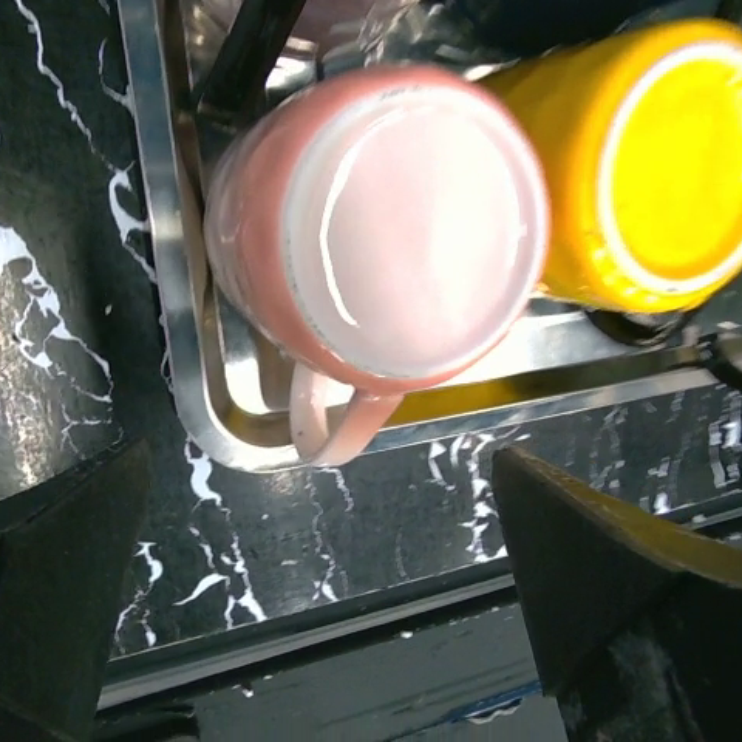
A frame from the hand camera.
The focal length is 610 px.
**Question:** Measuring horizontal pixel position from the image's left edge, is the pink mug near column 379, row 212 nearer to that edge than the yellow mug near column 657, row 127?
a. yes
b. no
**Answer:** a

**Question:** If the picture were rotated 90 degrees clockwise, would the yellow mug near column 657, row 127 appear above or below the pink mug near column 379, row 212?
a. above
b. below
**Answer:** b

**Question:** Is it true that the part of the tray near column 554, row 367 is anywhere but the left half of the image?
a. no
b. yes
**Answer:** b

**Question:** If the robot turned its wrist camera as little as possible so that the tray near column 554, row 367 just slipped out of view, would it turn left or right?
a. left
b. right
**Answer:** a

